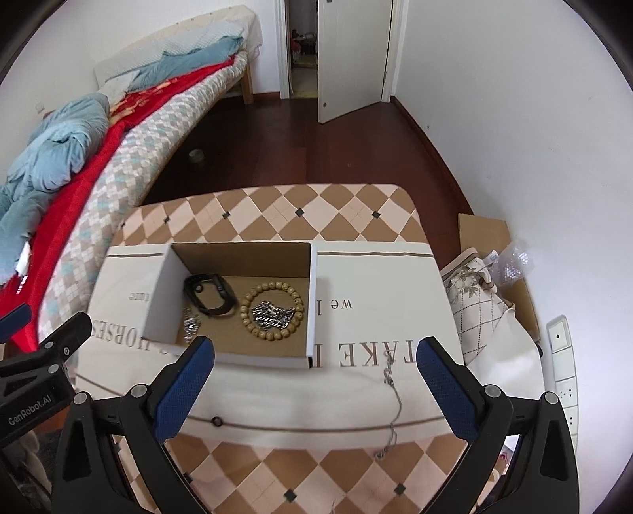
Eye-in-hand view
Q1. distance camera the spot at pixel [172, 220]
A rough figure will do.
A1. 15 inches

Q2. closer to camera: the spot at pixel [429, 186] or the spot at pixel [261, 87]?
A2. the spot at pixel [429, 186]

Q3. closer to camera: the spot at pixel [242, 133] or the spot at pixel [382, 350]?
A3. the spot at pixel [382, 350]

Q4. Estimate the camera's range to the spot at pixel [395, 329]. A rough figure will do.
A4. 11 inches

